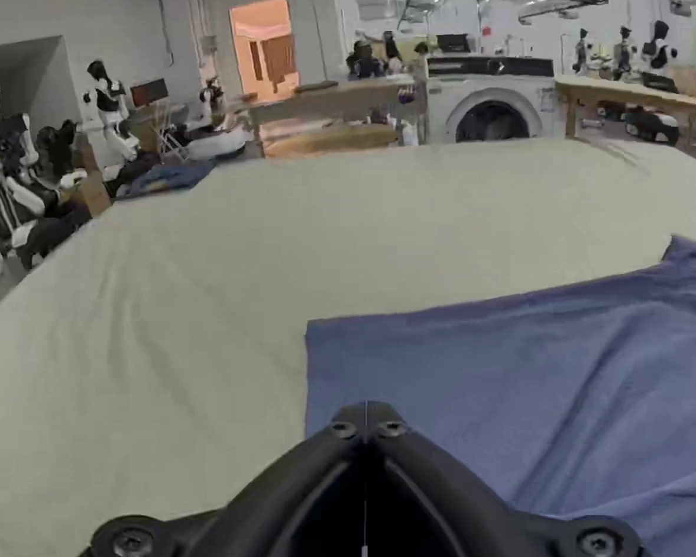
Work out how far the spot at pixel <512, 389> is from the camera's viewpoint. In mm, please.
approximately 254 millimetres

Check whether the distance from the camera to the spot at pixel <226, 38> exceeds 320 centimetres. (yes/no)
yes

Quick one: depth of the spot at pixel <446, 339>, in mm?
approximately 317 millimetres

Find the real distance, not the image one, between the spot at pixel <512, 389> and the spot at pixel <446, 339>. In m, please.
approximately 0.083 metres

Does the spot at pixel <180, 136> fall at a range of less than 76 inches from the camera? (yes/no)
no

